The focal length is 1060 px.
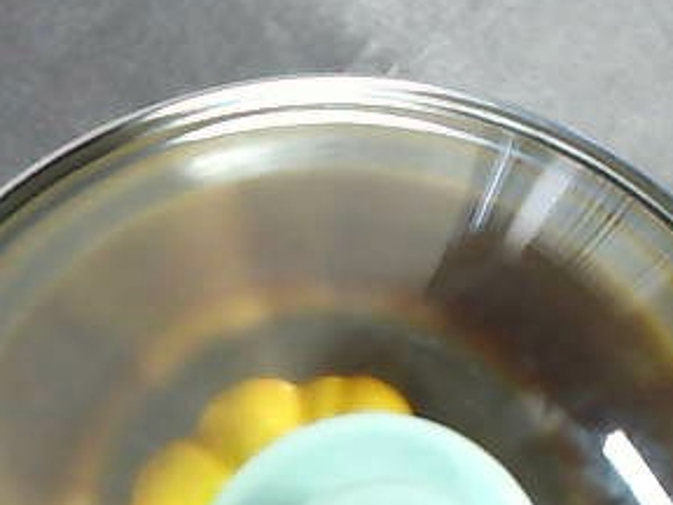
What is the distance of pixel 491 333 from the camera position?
6.83 inches

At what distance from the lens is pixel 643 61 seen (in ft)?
1.113

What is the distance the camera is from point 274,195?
0.170 meters

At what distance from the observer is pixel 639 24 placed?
342 mm

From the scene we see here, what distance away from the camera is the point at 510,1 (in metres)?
0.342

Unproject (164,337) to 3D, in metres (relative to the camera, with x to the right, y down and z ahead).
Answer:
(-0.027, 0.014, 0.170)

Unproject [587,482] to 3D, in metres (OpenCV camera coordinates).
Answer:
(0.041, 0.037, 0.168)

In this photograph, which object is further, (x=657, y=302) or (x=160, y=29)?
(x=160, y=29)

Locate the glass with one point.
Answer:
(604, 340)

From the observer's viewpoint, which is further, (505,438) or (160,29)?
(160,29)

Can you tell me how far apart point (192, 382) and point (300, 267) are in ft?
0.084

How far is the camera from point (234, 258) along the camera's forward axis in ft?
0.560

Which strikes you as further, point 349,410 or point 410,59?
point 410,59

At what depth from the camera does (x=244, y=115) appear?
167 millimetres

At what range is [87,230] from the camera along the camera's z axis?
165mm

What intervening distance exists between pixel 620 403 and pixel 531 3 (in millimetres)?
202

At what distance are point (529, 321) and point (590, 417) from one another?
0.019 meters

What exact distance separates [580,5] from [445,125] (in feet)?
0.628
